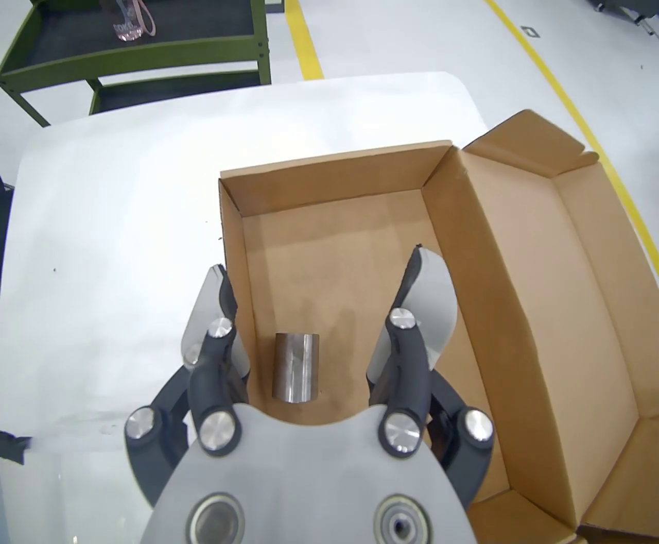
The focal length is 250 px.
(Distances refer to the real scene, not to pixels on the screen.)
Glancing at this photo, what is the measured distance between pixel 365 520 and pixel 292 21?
1.747 meters

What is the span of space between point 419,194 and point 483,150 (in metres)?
0.073

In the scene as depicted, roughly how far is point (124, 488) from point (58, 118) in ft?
4.717

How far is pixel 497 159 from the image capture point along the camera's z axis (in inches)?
9.37

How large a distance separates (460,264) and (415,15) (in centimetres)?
175.9

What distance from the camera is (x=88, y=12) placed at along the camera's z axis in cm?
57.1

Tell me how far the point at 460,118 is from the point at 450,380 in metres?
0.318

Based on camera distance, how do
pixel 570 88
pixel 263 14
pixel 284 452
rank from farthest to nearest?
pixel 570 88 → pixel 263 14 → pixel 284 452

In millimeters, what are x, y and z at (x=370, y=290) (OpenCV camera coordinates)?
(48, 29, 242)

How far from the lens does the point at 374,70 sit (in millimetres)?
1122

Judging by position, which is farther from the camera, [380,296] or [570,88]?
[570,88]

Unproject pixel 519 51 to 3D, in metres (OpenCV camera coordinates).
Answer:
(1.111, -1.175, 1.240)

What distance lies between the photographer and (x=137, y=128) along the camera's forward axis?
0.947 ft

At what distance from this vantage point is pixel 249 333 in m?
0.205

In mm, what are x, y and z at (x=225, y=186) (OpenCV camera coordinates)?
(-82, -63, 206)

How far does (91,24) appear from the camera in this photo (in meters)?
0.559

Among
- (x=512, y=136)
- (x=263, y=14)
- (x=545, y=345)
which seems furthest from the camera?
(x=263, y=14)

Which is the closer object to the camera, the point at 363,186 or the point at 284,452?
the point at 284,452

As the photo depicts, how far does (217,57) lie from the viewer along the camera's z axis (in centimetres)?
55.7

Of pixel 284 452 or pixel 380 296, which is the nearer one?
pixel 284 452

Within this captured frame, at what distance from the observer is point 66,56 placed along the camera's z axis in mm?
521

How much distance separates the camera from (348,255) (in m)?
0.251

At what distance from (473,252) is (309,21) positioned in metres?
1.599
